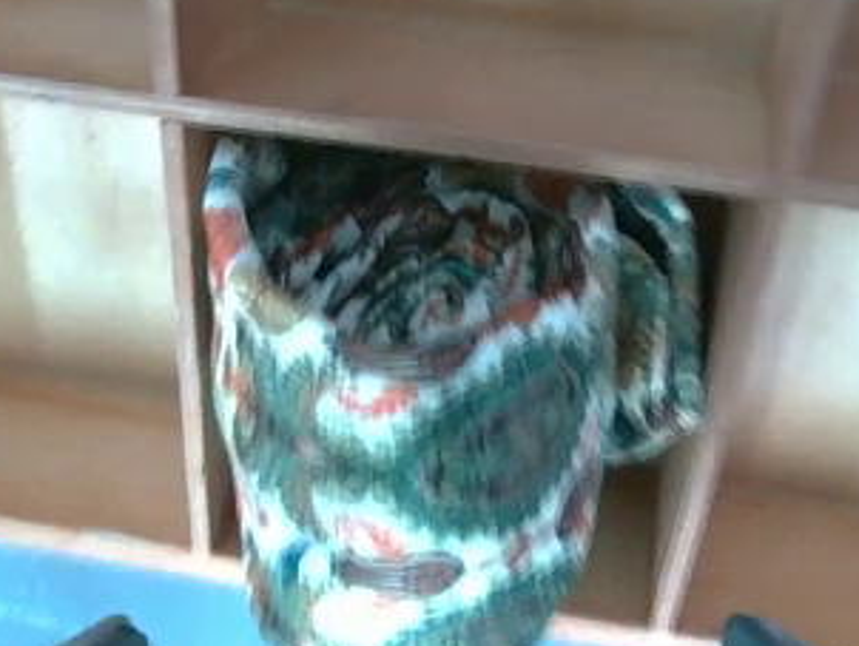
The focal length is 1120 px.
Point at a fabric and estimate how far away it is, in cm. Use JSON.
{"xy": [453, 337], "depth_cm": 14.4}
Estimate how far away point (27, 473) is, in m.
0.218
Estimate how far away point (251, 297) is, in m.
0.147
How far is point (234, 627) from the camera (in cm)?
28.6
